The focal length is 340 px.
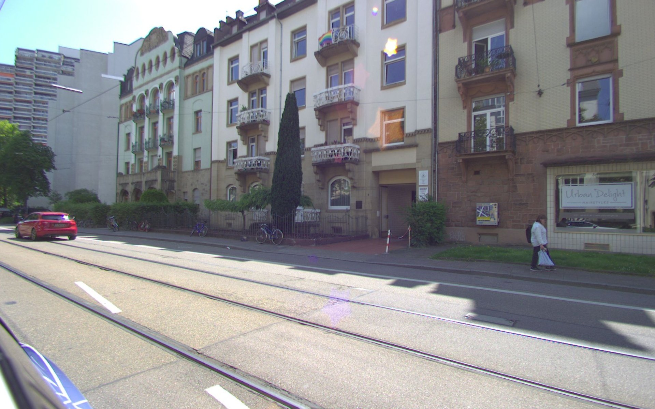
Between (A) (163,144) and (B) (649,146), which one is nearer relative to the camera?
(B) (649,146)

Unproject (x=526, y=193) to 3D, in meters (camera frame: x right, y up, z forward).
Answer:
(9.14, 0.43, 15.24)

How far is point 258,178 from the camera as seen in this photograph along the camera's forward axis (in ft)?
80.6

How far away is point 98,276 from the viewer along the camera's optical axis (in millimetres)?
8084

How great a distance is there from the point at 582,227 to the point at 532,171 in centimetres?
291

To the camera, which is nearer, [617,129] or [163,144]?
[617,129]

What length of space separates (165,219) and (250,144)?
8.67 metres

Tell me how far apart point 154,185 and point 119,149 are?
1460 centimetres

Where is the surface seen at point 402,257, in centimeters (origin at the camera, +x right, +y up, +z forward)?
(293, -193, 1251)

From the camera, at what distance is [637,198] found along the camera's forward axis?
511 inches

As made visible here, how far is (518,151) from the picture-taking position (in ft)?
50.8

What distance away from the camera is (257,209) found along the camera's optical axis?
20299 millimetres

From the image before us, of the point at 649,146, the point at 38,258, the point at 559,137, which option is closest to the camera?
the point at 38,258

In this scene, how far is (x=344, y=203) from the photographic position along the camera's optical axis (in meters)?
21.6

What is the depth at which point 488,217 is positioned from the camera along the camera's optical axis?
15.9 meters

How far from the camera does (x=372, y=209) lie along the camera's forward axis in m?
19.8

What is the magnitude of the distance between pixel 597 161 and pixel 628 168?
132 cm

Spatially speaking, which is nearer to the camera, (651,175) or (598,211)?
(651,175)

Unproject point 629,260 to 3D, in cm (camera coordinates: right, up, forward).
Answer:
(892, -163, 989)

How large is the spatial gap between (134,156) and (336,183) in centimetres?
2778

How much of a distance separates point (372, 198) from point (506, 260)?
32.4 feet

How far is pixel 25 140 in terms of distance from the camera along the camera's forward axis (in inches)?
1874

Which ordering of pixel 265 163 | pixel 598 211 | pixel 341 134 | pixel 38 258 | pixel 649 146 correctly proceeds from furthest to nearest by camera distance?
pixel 265 163 → pixel 341 134 → pixel 598 211 → pixel 649 146 → pixel 38 258
